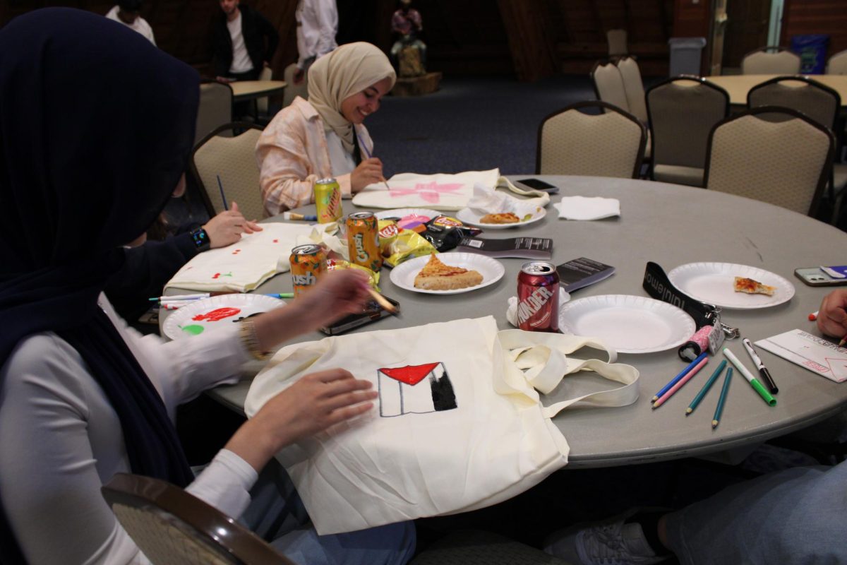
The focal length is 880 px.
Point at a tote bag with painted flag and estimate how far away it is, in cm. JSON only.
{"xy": [435, 417], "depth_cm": 121.1}
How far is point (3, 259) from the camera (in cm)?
112.4
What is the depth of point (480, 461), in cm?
114.4
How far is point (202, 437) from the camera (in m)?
1.804
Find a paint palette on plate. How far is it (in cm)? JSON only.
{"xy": [216, 313], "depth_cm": 156.9}
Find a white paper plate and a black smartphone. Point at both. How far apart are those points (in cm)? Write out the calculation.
White paper plate: pixel (627, 323), depth ≈ 144.9 cm
Black smartphone: pixel (361, 318), depth ≈ 149.3 cm
Gap across the image ≈ 44.2 cm
Depth gap = 149.3 - 144.9 = 4.4 cm
Straight-line distance = sqrt(gap across the image^2 + depth gap^2) = sqrt(44.2^2 + 4.4^2) = 44.4 cm
